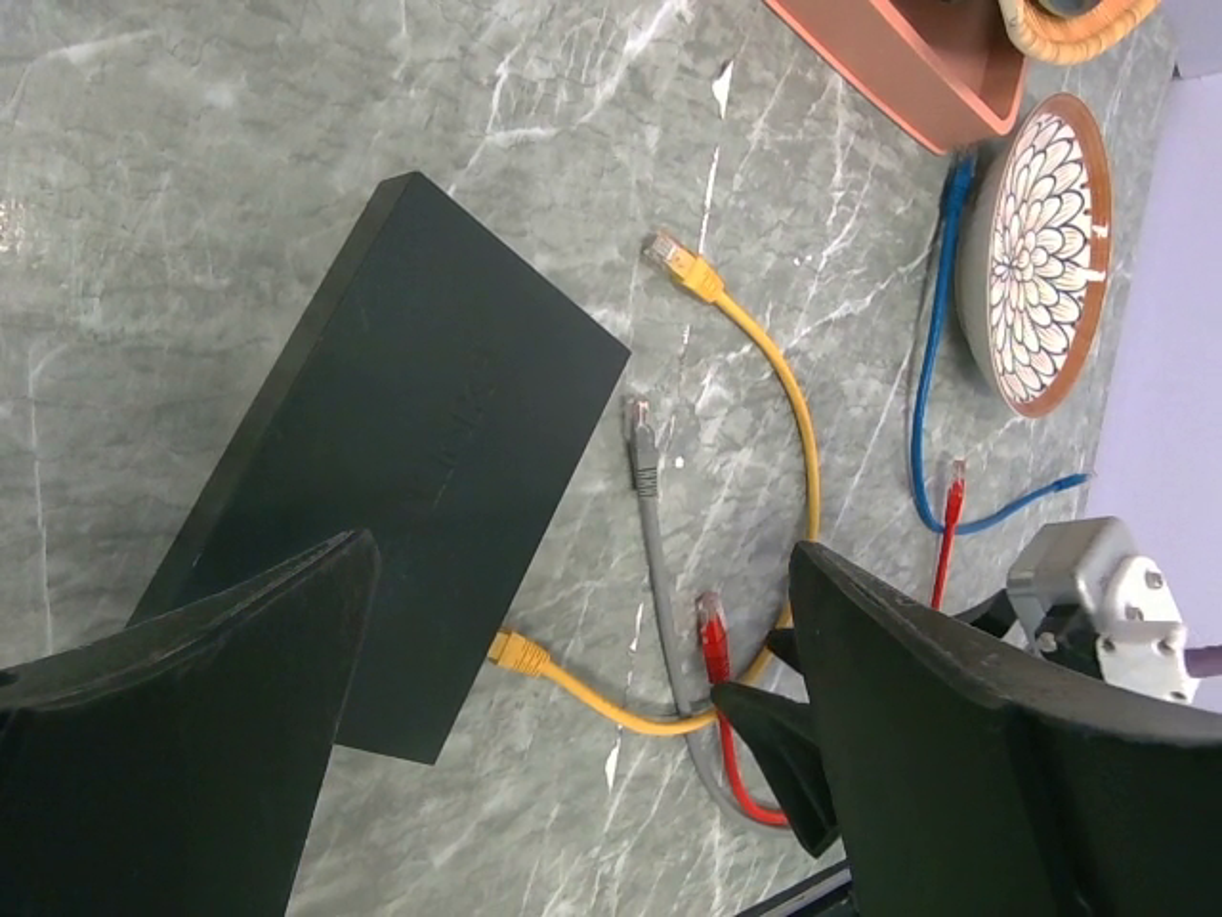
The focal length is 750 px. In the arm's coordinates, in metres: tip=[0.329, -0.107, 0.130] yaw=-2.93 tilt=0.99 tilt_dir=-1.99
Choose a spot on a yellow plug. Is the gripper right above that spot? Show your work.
Yellow plug: pixel (690, 268)
Going straight down, the gripper lands at: (378, 490)
Gap right in the image ~ 0.141 m
Gap up in the image ~ 0.075 m
Image right, in the arm's axes = (cos(yaw), sin(yaw)) = (cos(-2.93), sin(-2.93)) = (-0.978, -0.210)
Image up, in the arm's axes = (-sin(yaw), cos(yaw)) = (0.210, -0.978)
Move = gap right * image right + gap up * image up = 0.141 * (-0.978, -0.210) + 0.075 * (0.210, -0.978) = (-0.122, -0.103) m
New position = tip + move = (0.329, -0.107) + (-0.122, -0.103) = (0.207, -0.210) m
Length of the move = sqrt((-0.122)**2 + (-0.103)**2) = 0.160 m
Lined up (within 0.02 m)? 0.160 >= 0.02, so no
